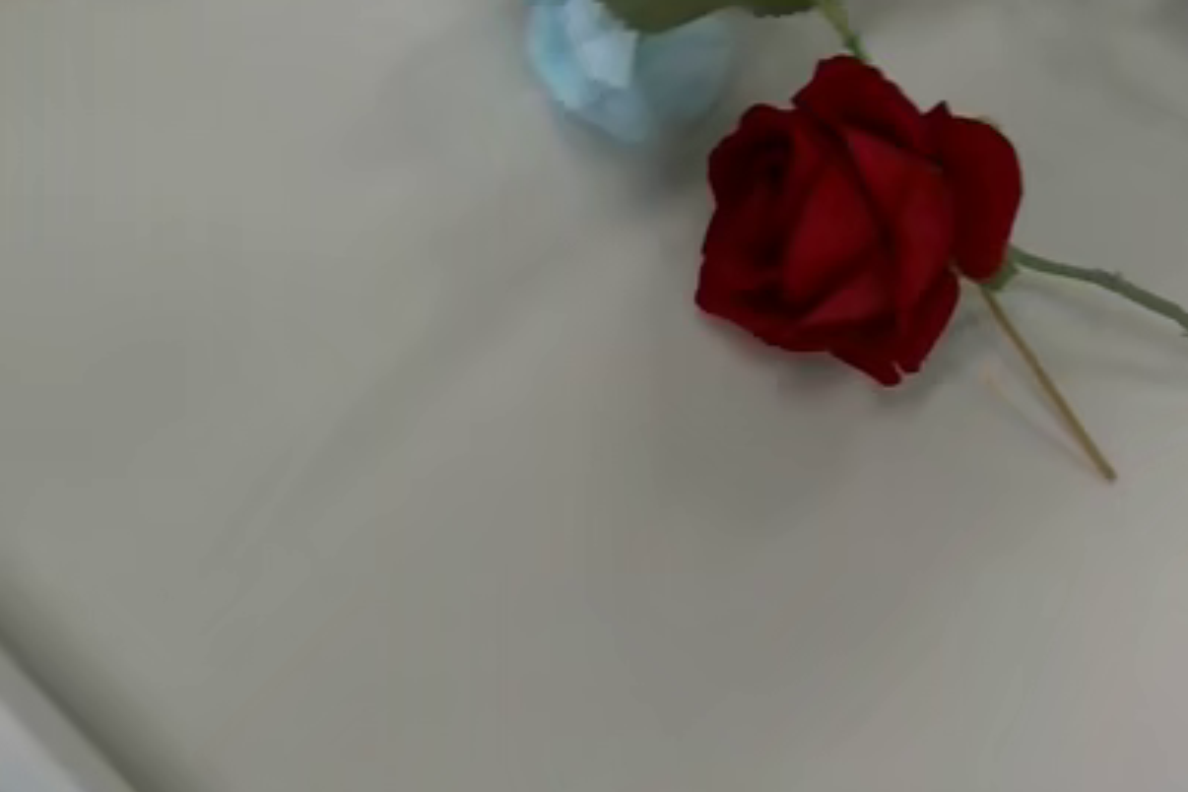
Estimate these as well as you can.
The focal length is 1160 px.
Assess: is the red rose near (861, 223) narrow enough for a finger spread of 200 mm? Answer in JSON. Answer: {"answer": true}
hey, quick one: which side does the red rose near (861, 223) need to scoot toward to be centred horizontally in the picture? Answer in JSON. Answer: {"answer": "left"}
